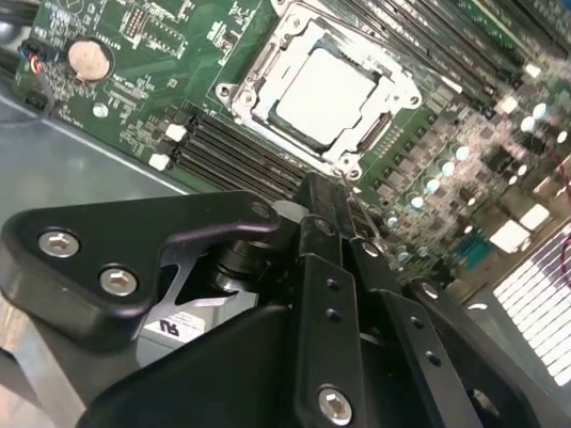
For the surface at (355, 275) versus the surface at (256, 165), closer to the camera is the surface at (355, 275).
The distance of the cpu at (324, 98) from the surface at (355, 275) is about 0.14 m.
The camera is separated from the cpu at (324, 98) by 0.24 m.
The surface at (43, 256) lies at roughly 0.07 m from the camera.
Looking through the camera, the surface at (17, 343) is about 0.07 m away.
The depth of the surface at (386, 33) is 0.23 m.
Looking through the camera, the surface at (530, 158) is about 0.27 m away.
